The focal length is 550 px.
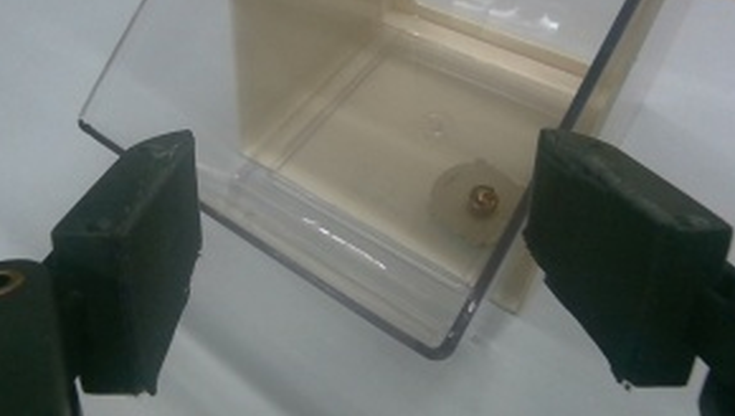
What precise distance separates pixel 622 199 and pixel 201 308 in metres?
0.16

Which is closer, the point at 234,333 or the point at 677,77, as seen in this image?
the point at 234,333

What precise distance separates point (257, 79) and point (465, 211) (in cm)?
10.1

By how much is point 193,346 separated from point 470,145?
13.8cm

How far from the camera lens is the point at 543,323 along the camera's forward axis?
19.9 centimetres

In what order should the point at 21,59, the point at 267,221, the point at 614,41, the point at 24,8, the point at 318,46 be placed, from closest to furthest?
the point at 614,41
the point at 267,221
the point at 318,46
the point at 21,59
the point at 24,8

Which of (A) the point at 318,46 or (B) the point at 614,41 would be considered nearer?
(B) the point at 614,41

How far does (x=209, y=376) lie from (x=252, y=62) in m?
0.12

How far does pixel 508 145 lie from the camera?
241mm

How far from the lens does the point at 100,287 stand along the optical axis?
0.07m

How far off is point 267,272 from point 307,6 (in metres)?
0.11

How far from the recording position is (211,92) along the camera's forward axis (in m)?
0.27

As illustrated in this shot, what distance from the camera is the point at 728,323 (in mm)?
72

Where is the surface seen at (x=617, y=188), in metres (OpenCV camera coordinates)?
(0.036, -0.003, 0.083)

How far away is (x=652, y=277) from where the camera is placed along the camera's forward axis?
7.7 cm

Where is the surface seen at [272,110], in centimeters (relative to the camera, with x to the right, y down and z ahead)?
(-4.3, -4.4, 24.2)

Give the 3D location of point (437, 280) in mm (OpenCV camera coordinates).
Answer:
(25, 26, 208)

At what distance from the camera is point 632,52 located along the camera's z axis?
13.3cm

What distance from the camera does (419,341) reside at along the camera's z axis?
19.6 cm

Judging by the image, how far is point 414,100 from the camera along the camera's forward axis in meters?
0.26

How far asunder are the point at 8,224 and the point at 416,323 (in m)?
0.18

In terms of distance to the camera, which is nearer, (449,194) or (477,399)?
(477,399)

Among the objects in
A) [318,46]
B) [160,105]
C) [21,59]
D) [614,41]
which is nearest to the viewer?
[614,41]
